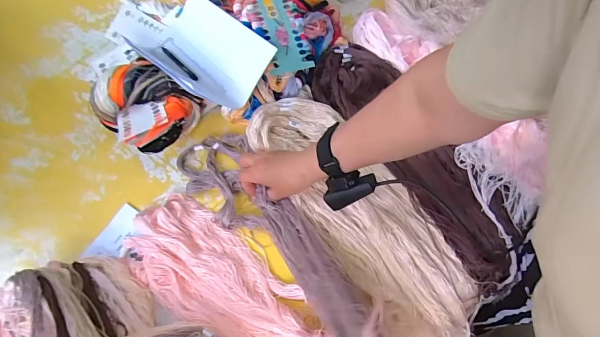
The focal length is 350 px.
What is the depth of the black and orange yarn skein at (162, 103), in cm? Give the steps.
Edge pixels: (99, 76), (183, 135)
True size ~ 18.0 cm
Size in the image = sqrt((183 - 99)**2 + (135 - 76)**2) = 103 px
Depth = focal length * true size / size in the image = 350 * 18.0 / 103 = 61.2 cm
